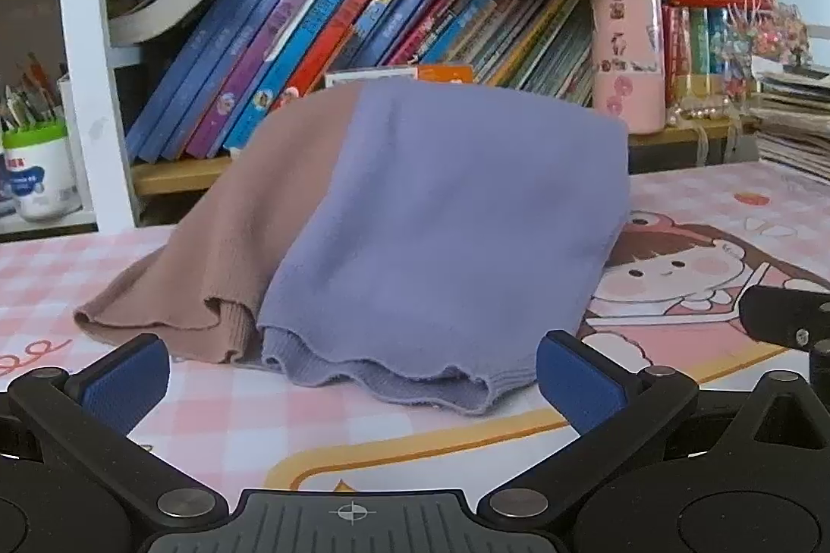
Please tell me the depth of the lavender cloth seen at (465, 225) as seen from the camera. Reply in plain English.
The estimated depth of the lavender cloth seen at (465, 225) from the camera is 32.2 cm.
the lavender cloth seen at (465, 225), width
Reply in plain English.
The real-world width of the lavender cloth seen at (465, 225) is close to 15.6 cm.
